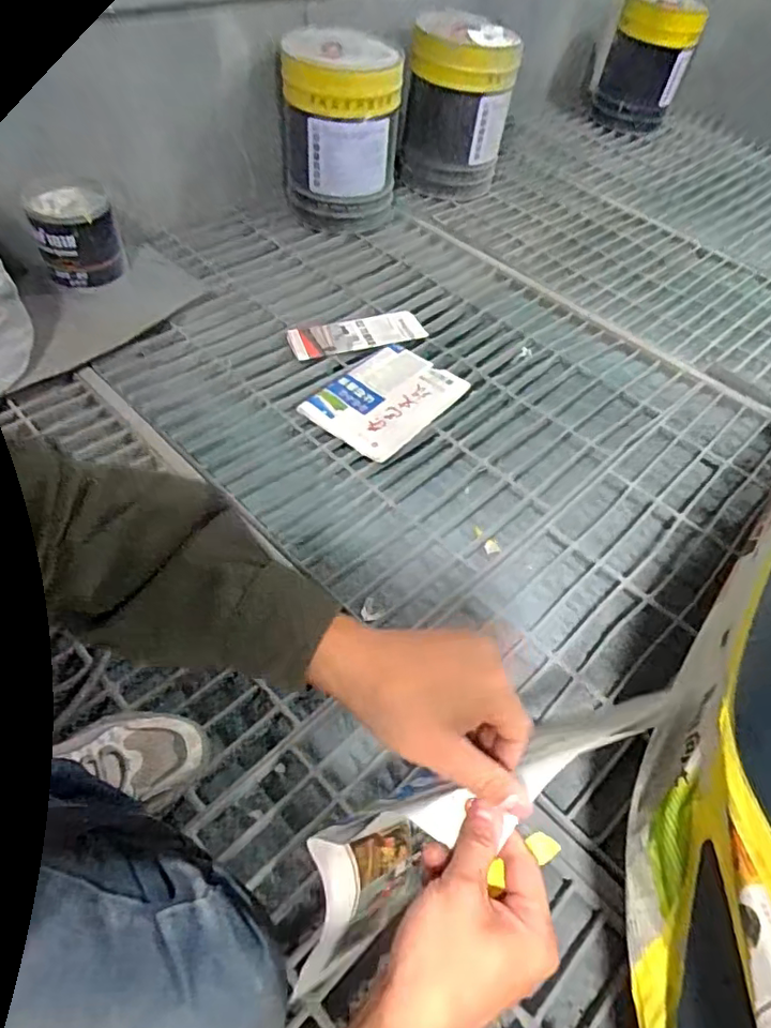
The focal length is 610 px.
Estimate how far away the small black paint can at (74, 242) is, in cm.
114.4
